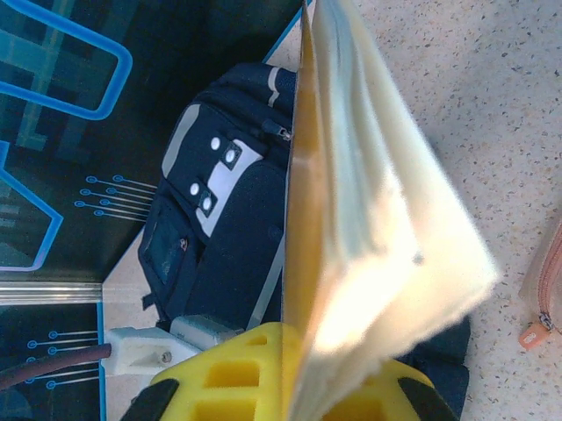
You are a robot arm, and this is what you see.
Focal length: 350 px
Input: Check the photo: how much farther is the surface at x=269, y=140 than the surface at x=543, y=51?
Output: 10.1cm.
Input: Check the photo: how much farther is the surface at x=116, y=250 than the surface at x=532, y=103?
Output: 55.5cm.
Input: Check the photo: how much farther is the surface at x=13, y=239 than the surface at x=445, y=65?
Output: 37.9cm.
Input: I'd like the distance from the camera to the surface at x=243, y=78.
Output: 39.2cm.
